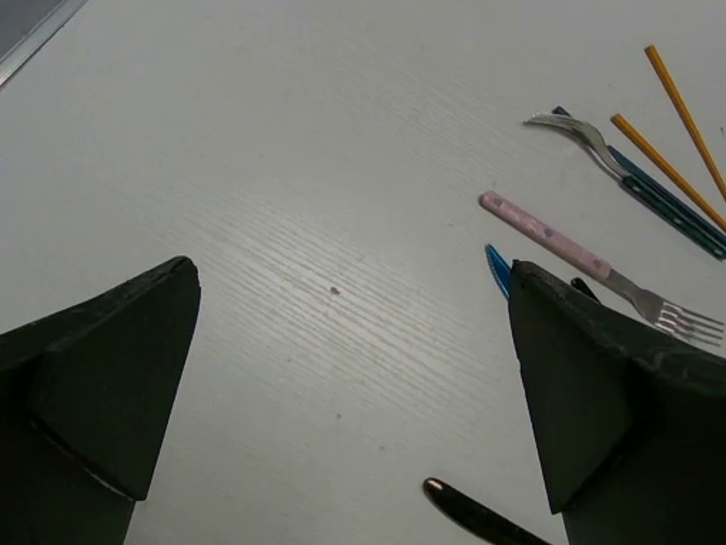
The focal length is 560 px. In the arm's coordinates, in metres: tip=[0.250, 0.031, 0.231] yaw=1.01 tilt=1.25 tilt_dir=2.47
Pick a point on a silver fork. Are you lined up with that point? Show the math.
Silver fork: pixel (665, 316)
Going straight down, the gripper lands at: (253, 350)
Offset right in the image ≈ 0.321 m
Offset up in the image ≈ 0.035 m
Image right, in the arm's axes = (cos(yaw), sin(yaw)) = (cos(1.01), sin(1.01)) = (0.532, 0.847)
Image up, in the arm's axes = (-sin(yaw), cos(yaw)) = (-0.847, 0.532)
Move = offset right × image right + offset up × image up = 0.321 × (0.532, 0.847) + 0.035 × (-0.847, 0.532) = (0.141, 0.291) m
Goal = tip + move = (0.250, 0.031) + (0.141, 0.291) = (0.391, 0.322) m
Length of the move = √(0.141² + 0.291²) = 0.323 m
Lined up (within 0.02 m)? 0.323 ≥ 0.02, so no
